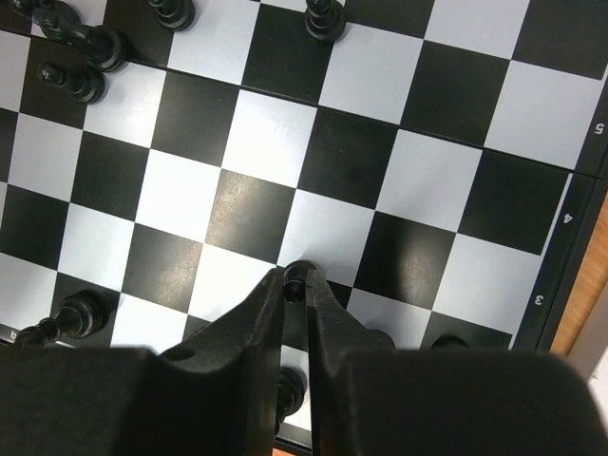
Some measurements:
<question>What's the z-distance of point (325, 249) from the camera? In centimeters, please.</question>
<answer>About 16.1 centimeters.</answer>
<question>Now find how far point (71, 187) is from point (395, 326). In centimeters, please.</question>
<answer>About 14.8 centimeters.</answer>
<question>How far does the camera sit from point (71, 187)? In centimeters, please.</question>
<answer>About 17.6 centimeters.</answer>
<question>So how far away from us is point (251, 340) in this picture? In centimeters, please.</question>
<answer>About 8.3 centimeters.</answer>
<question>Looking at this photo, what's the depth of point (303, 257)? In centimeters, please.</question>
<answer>About 16.3 centimeters.</answer>
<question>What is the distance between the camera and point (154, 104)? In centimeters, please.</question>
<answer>About 16.6 centimeters.</answer>
